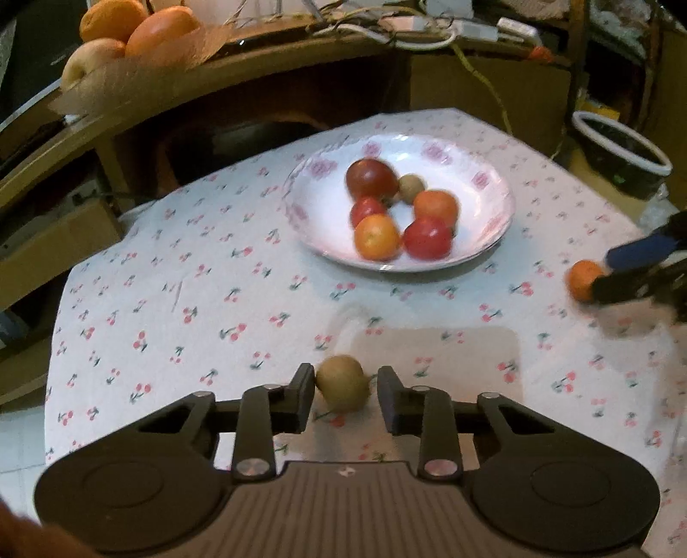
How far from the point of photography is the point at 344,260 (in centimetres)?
19.2

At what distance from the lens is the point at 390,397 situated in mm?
113

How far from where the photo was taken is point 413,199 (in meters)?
0.249

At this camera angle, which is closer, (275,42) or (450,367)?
(450,367)

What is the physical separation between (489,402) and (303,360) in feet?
0.392

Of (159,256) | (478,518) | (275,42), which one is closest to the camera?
(478,518)

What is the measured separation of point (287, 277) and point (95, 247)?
244 mm

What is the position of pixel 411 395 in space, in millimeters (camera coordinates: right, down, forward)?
(24, 35, 110)

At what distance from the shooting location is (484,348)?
18.2 centimetres

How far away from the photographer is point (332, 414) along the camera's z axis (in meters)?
0.166

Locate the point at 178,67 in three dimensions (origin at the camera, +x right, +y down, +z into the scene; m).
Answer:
(-0.172, -0.237, 0.231)

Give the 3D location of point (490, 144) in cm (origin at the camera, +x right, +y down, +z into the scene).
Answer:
(17.9, -19.0, 33.4)

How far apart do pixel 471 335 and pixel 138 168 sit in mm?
404

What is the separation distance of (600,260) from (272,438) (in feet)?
0.933

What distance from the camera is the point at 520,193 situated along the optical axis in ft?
0.890

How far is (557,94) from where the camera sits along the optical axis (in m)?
0.456

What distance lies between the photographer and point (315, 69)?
1.301ft

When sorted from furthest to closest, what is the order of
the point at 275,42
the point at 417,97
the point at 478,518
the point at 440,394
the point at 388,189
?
the point at 417,97, the point at 275,42, the point at 388,189, the point at 440,394, the point at 478,518

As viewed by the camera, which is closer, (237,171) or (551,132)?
(237,171)

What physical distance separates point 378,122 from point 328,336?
0.308m

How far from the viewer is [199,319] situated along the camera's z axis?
0.211 metres

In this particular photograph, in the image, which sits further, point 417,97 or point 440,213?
point 417,97

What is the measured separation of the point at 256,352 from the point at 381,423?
8.7 centimetres
